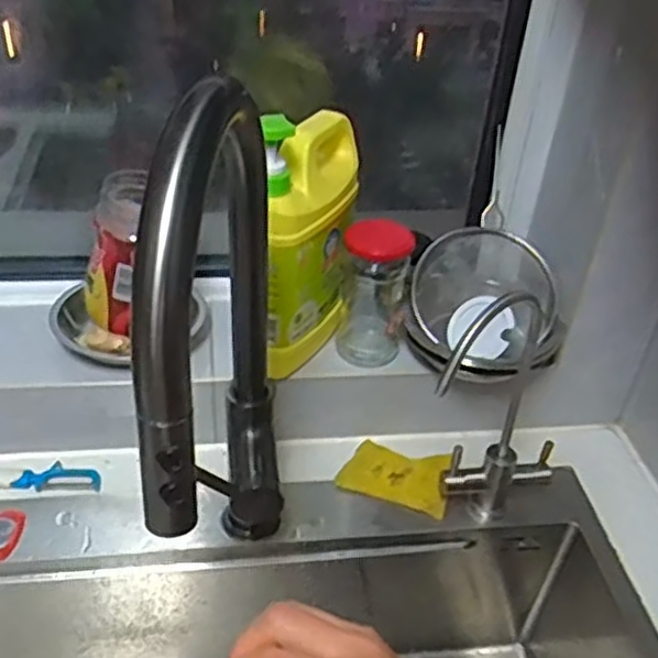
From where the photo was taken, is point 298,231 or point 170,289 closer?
point 170,289

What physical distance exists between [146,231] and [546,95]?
0.557 meters

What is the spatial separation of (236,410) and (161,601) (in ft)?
0.761

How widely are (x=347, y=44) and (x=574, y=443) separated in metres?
0.565

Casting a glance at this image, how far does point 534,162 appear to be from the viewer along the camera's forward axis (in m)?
0.816

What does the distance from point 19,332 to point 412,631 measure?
526mm

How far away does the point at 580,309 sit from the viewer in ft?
2.603

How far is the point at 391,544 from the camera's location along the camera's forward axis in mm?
725

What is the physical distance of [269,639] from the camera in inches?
13.93

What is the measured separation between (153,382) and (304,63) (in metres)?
0.602

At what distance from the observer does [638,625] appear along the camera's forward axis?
26.48 inches

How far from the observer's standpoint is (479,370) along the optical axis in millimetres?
722

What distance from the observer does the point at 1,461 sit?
29.31 inches

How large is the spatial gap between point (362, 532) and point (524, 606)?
24.9cm

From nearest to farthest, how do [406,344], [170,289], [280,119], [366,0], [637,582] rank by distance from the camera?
[170,289]
[280,119]
[637,582]
[406,344]
[366,0]

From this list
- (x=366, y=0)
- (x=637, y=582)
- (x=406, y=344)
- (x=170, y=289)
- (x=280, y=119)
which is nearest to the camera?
(x=170, y=289)

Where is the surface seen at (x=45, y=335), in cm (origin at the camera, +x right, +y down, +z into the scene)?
(-28.1, 0.6, 76.2)

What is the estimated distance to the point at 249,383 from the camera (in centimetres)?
61.6

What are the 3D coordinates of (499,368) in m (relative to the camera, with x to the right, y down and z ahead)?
(0.158, 0.037, 0.714)

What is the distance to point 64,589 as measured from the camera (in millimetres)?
711

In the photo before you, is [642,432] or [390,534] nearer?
[390,534]

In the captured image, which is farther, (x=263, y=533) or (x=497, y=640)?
(x=497, y=640)

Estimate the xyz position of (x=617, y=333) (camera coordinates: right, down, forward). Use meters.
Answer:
(0.299, 0.006, 0.796)
